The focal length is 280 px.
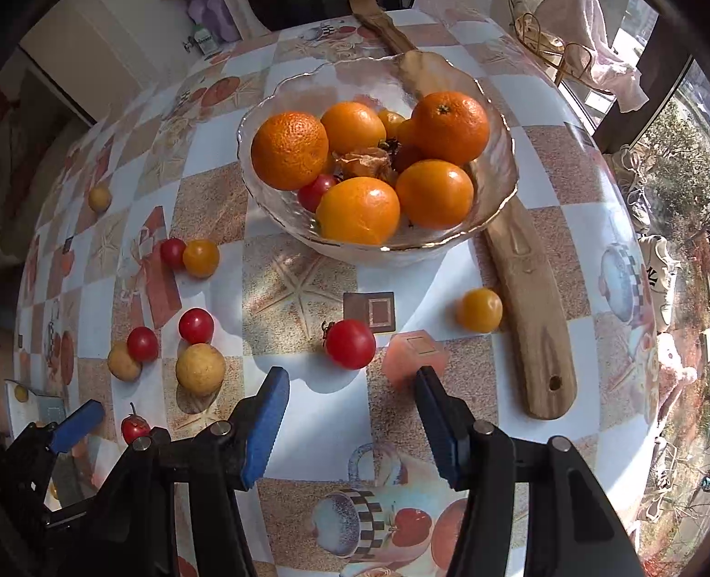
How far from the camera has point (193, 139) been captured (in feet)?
0.61

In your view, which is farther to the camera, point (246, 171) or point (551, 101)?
point (551, 101)

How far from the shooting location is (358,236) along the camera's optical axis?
0.11 metres

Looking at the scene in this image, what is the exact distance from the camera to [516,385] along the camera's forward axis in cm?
11.6

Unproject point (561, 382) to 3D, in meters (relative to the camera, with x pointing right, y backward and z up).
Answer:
(0.101, -0.104, -0.044)

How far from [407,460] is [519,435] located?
0.189ft

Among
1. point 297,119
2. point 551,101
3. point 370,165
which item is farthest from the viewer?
point 551,101

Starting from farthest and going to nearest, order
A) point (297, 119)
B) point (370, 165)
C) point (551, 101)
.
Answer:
point (551, 101), point (370, 165), point (297, 119)

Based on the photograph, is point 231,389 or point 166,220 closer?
point 231,389

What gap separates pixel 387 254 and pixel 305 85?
0.371 feet

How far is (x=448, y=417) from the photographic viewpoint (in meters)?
0.07

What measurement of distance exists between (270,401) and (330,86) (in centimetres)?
16.2

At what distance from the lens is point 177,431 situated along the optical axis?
12.8 cm

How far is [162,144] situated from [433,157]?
0.24 meters

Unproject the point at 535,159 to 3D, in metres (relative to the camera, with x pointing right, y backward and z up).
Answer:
(0.115, -0.140, 0.084)

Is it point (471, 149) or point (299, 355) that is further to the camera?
point (299, 355)

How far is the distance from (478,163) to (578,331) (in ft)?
0.33

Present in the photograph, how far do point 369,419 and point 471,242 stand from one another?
0.336 ft

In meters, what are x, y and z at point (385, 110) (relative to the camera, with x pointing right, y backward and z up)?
(0.019, -0.145, 0.107)

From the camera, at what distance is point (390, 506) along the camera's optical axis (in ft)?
0.35

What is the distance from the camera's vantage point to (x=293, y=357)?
132 millimetres

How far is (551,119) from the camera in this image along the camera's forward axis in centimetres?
14.3

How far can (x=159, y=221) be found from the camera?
0.17m
